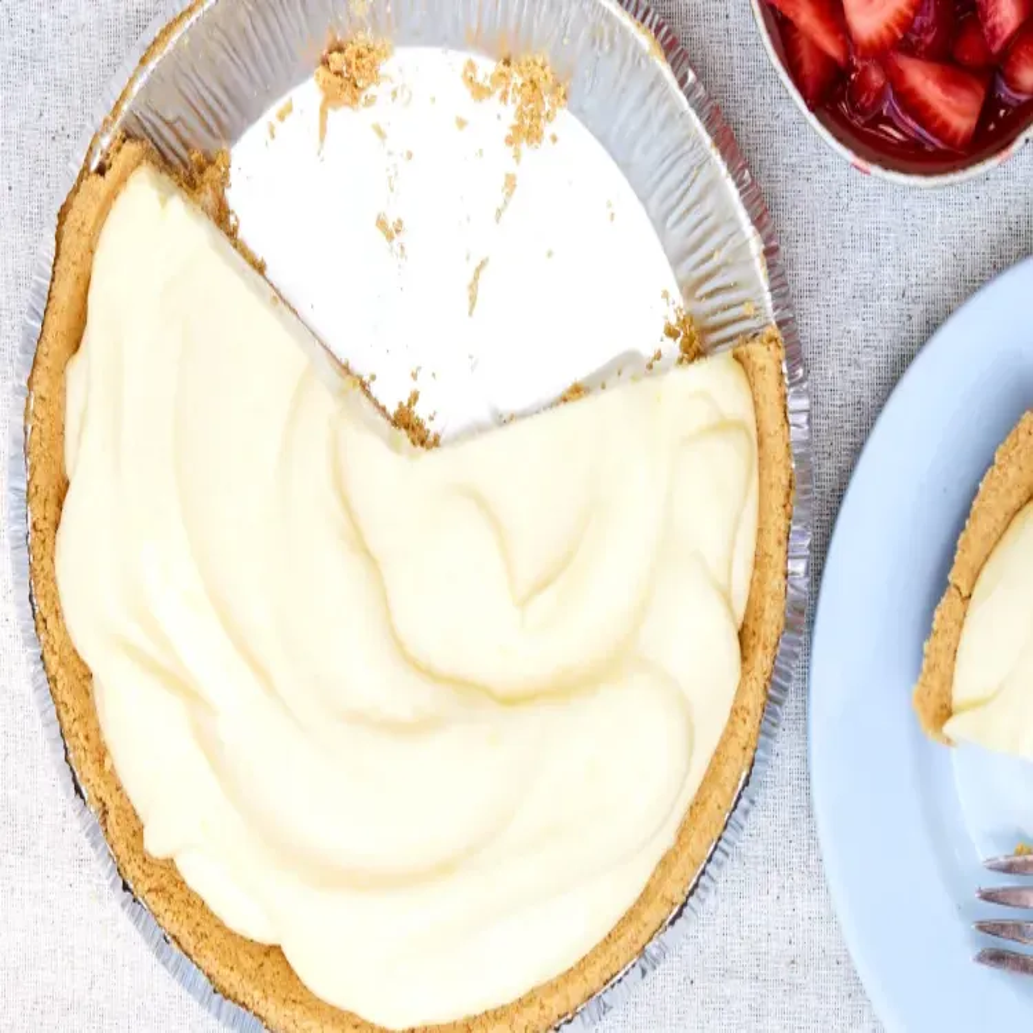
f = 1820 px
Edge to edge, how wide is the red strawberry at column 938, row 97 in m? 0.019 m
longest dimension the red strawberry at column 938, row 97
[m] 0.030 m
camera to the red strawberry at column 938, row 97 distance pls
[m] 0.486 m
